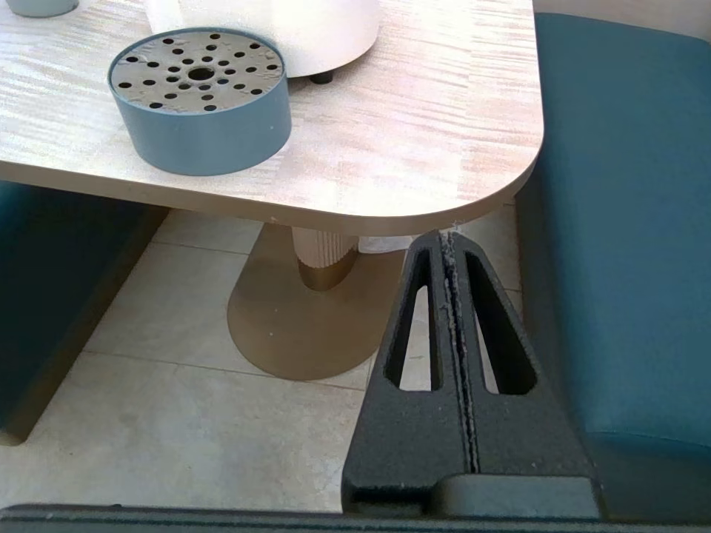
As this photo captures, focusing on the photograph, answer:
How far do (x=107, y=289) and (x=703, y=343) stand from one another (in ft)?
3.805

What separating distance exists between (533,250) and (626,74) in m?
0.542

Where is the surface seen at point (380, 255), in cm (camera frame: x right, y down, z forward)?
(6.8, -3.0, 124.7)

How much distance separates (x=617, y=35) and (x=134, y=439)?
1.499 meters

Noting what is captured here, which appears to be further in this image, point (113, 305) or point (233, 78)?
point (113, 305)

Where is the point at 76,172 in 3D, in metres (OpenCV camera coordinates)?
(-0.194, -0.066, 0.352)

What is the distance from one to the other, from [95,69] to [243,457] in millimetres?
738

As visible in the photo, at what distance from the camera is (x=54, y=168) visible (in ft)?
1.162

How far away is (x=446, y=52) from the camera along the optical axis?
482 mm

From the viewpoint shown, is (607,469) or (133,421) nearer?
(607,469)

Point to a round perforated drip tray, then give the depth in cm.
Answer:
(198, 101), 32.9 cm

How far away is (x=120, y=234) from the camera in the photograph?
1.125 meters

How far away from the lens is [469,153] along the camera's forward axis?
0.376m

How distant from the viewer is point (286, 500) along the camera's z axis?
2.915ft

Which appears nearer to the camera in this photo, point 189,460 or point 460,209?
point 460,209

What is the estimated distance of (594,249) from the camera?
730mm

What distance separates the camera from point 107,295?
1.132 m

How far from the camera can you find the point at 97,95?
0.413m
